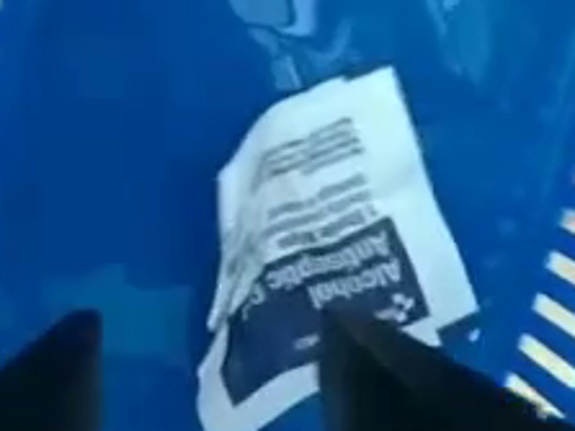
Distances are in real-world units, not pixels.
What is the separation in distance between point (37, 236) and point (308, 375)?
49 millimetres

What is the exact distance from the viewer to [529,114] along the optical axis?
5.45 inches

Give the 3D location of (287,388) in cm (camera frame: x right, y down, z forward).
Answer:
(-0.1, 2.8, 13.8)

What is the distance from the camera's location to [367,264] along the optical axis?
13.6 cm

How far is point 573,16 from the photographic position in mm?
135

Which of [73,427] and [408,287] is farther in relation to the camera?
[408,287]

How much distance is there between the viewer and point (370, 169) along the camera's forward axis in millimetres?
134

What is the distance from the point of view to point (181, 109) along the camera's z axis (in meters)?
0.128

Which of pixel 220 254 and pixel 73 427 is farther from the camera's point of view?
pixel 220 254

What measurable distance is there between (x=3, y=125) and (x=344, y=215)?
0.054 meters

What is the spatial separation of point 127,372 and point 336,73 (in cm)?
5.9

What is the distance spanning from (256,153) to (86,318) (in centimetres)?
4.3

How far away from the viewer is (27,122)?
4.81 inches

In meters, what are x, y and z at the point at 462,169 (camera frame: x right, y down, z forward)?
(0.027, -0.007, 0.139)

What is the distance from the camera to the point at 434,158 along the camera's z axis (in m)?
0.138

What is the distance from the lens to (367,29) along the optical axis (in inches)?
5.12

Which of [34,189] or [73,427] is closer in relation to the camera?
[73,427]

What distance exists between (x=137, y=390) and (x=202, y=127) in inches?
1.80

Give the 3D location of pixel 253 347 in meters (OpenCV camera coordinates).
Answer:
(-0.006, 0.021, 0.135)

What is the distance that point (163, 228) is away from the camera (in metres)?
0.133

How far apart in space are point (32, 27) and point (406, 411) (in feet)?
0.247
